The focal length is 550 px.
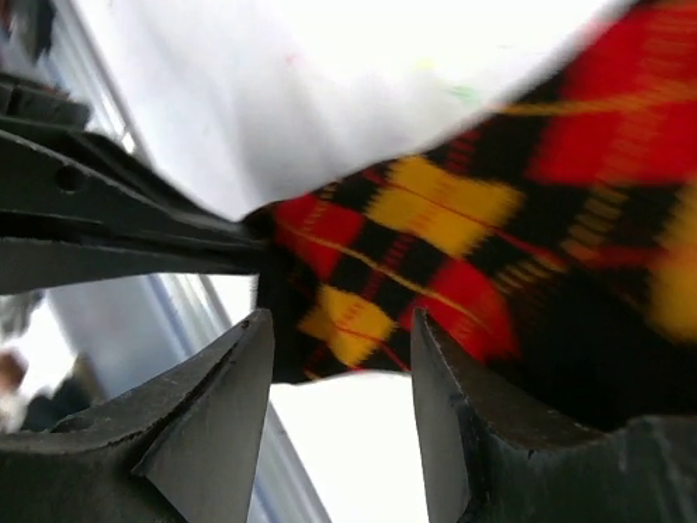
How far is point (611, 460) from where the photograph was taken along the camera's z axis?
38mm

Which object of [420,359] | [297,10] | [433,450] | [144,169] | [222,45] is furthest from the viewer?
[222,45]

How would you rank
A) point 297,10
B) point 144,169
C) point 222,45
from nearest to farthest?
point 297,10 < point 144,169 < point 222,45

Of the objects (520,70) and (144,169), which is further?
(144,169)

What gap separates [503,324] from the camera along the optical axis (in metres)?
0.156

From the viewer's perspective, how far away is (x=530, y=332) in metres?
0.152

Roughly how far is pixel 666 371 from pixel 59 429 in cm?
12.7

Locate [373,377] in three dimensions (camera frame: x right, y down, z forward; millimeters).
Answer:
(10, 48, 231)

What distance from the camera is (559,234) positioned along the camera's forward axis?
139 millimetres

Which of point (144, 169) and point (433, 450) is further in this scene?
point (144, 169)

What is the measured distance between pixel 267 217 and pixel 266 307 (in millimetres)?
35

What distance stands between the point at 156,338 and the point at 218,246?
277 millimetres

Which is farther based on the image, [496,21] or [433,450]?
[496,21]

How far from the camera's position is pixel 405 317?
183mm

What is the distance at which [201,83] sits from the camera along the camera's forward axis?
0.834 ft

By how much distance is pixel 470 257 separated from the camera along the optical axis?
0.161 meters

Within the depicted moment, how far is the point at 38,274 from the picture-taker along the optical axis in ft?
0.522

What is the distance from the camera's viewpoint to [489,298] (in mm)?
158

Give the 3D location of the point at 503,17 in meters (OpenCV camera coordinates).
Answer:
(0.037, -0.059, 0.131)

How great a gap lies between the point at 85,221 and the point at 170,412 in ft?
0.334

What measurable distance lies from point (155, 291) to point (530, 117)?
13.15 inches

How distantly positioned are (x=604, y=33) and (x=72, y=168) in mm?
139

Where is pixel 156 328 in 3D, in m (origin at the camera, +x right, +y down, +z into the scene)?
(-0.150, 0.052, 0.434)
